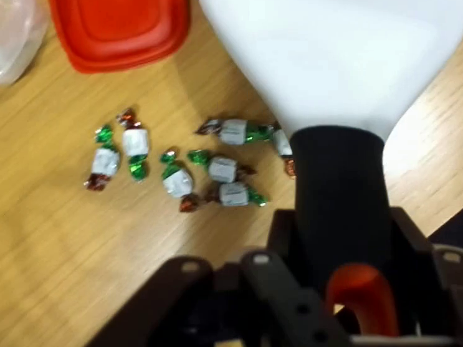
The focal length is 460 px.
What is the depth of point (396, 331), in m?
0.126
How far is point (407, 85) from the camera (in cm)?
16.6
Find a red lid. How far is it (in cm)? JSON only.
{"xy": [116, 11], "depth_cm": 38.5}
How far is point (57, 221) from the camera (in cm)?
40.5
